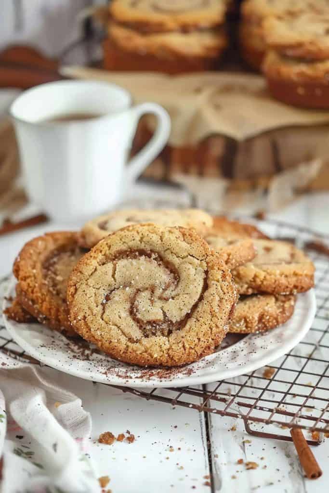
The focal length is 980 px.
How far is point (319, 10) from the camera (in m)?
0.807
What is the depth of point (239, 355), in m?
0.511
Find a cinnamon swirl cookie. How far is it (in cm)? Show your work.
Position in the image: (151, 295)
Endpoints: (68, 289), (234, 303)
Apparent size = √((234 - 68)² + (303 - 289)²) = 167 px
True size ≈ 8.5 cm
Depth = focal length · true size / apparent size = 980 · 8.5 / 167 = 49.9 cm
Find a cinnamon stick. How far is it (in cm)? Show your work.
Position in the image: (305, 454)
Endpoints: (293, 428), (316, 478)
Apparent size = √((316 - 293)² + (478 - 428)²) = 55 px
True size ≈ 2.7 cm
Depth = focal length · true size / apparent size = 980 · 2.7 / 55 = 48.1 cm
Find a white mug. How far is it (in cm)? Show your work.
Position in the image: (82, 145)
Endpoints: (23, 173), (162, 108)
Apparent size = √((162 - 23)² + (173 - 108)²) = 153 px
True size ≈ 11.2 cm
Depth = focal length · true size / apparent size = 980 · 11.2 / 153 = 71.7 cm
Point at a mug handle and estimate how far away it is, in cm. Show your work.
Position in the image: (152, 142)
Endpoints: (133, 180), (160, 105)
Apparent size = √((160 - 133)² + (180 - 105)²) = 80 px
True size ≈ 6.0 cm
Depth = focal length · true size / apparent size = 980 · 6.0 / 80 = 73.5 cm
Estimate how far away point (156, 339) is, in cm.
49.7
